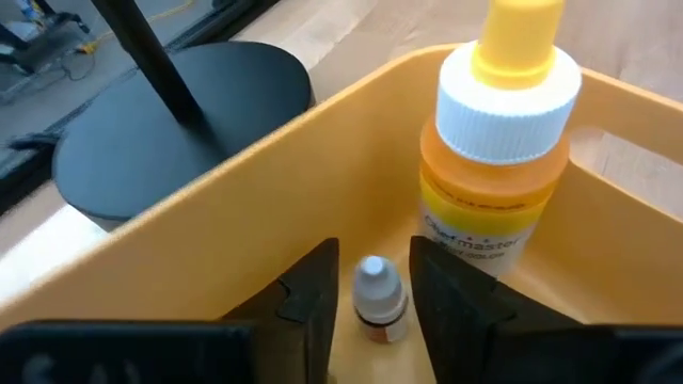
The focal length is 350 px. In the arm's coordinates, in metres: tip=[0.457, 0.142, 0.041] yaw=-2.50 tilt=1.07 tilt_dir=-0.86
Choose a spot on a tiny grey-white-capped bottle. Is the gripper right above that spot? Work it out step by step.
Tiny grey-white-capped bottle: at (378, 299)
Going straight down, the gripper lands at: (376, 255)
Error right in the picture: about -0.001 m
Error up in the picture: about -0.011 m
Picture right, in the arm's axes = (cos(yaw), sin(yaw)) = (cos(-2.50), sin(-2.50)) = (-0.801, -0.598)
Picture up, in the arm's axes = (-sin(yaw), cos(yaw)) = (0.598, -0.801)
Move = error right * picture right + error up * picture up = -0.001 * (-0.801, -0.598) + (-0.011) * (0.598, -0.801) = (-0.006, 0.009) m
Goal = tip + move = (0.457, 0.142) + (-0.006, 0.009) = (0.451, 0.151) m
Length of the move = sqrt((-0.006)^2 + 0.009^2) = 0.011 m
Lined up (within 0.02 m)? 0.011 < 0.02, so yes
